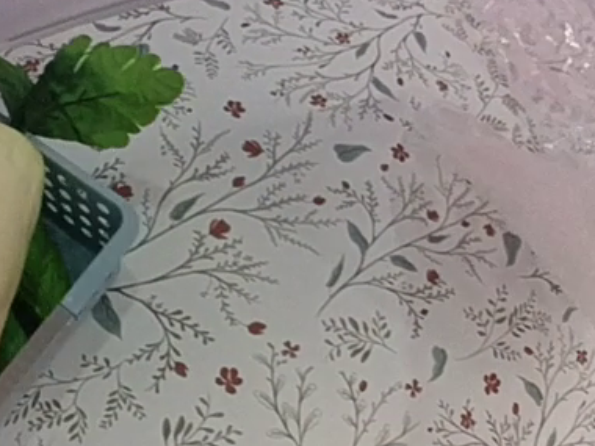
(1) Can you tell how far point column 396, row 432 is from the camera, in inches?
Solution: Point column 396, row 432 appears at a camera distance of 13 inches.
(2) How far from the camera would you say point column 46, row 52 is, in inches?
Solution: Looking through the camera, point column 46, row 52 is about 16 inches away.
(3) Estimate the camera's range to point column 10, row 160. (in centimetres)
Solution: The camera is separated from point column 10, row 160 by 23 centimetres.
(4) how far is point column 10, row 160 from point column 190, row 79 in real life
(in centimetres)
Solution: A straight line from point column 190, row 79 to point column 10, row 160 would be 22 centimetres long.
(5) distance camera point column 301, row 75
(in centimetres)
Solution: Point column 301, row 75 has a depth from the camera of 45 centimetres.
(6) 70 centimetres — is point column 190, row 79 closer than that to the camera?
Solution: yes
